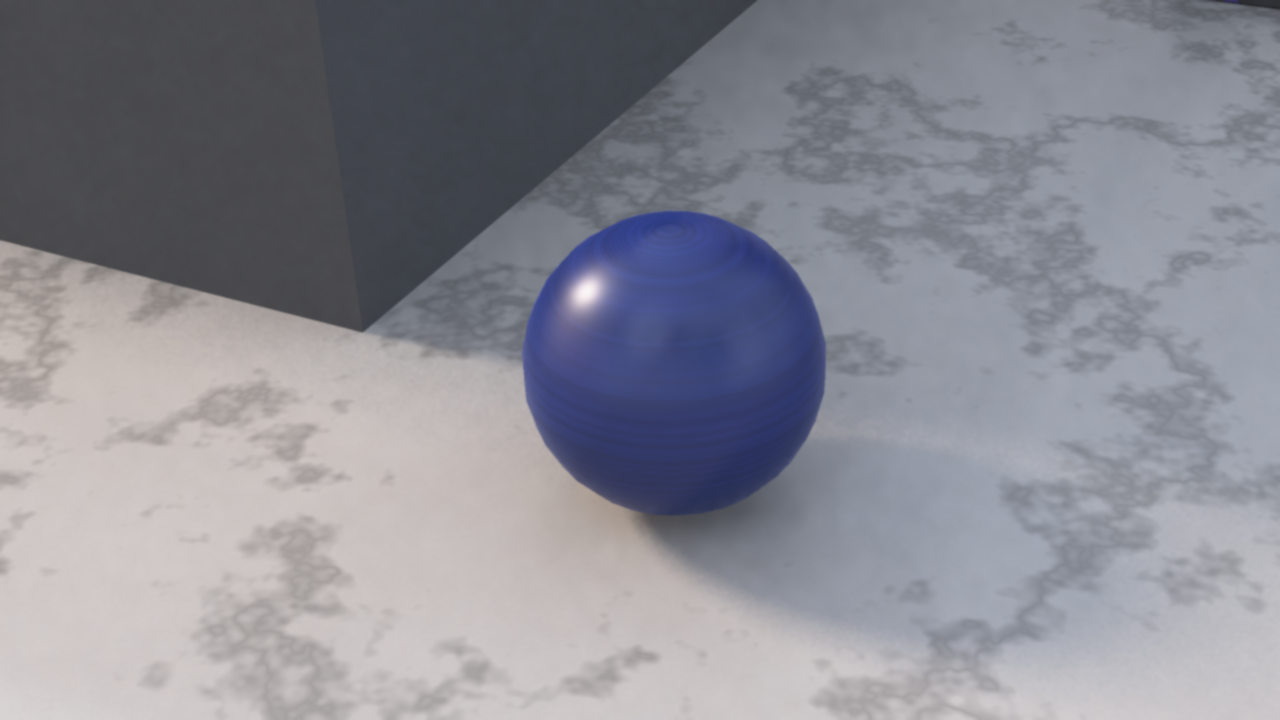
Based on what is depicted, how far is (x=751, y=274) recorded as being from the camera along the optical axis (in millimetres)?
239

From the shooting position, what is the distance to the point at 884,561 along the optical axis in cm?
24.9

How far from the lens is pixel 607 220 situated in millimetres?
337

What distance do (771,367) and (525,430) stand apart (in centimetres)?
5.6

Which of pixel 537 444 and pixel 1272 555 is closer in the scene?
pixel 1272 555

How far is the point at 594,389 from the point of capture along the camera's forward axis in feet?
0.77

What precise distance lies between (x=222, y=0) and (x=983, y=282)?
5.33 inches

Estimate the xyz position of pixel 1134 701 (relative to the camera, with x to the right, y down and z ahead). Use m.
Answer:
(0.062, 0.042, 0.224)

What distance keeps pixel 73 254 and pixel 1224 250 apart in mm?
208

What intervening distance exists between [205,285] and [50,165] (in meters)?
0.04

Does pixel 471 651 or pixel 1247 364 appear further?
pixel 1247 364

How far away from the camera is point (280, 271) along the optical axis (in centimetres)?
30.8

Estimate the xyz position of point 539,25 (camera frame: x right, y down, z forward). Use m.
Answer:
(-0.019, -0.063, 0.337)

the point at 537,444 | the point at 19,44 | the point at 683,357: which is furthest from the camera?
the point at 19,44

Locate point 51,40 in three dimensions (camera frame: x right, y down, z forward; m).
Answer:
(-0.100, -0.054, 0.306)

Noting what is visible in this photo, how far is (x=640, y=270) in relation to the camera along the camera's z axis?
23.7 cm

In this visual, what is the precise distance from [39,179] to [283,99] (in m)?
0.07

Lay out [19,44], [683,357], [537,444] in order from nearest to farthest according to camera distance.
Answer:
[683,357]
[537,444]
[19,44]

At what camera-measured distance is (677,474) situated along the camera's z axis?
23.9 centimetres

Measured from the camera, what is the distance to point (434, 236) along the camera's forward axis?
320 mm

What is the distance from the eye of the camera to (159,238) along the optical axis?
0.32 m

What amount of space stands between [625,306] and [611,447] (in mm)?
19
